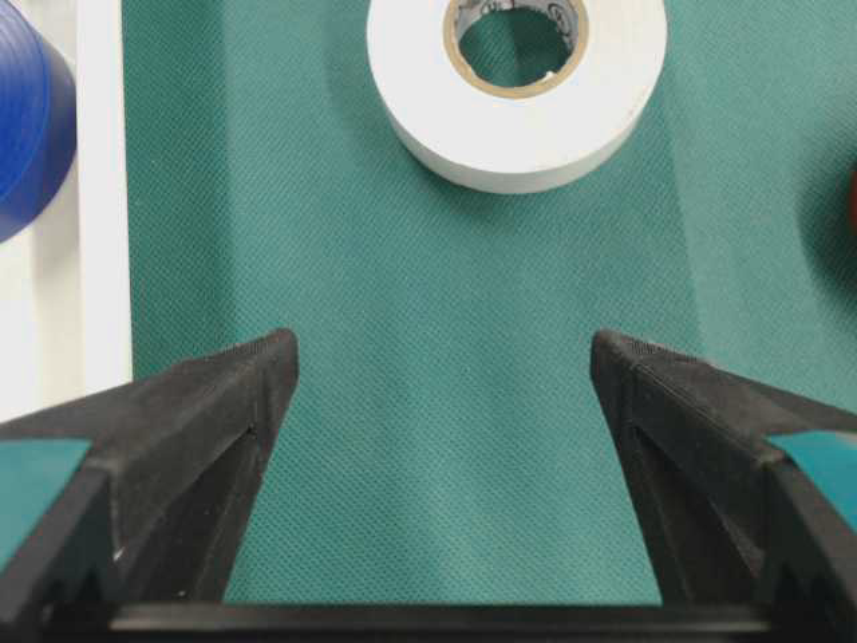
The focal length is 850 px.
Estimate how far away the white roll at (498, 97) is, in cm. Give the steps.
True size ≈ 6.6 cm
Edges: (382, 97), (650, 97)
Apparent size = 650 - 382 = 268 px
Depth = focal length × true size / apparent size = 850 × 6.6 / 268 = 20.9 cm
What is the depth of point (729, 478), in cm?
10.3
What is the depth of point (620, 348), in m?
0.146
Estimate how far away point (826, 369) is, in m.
0.215
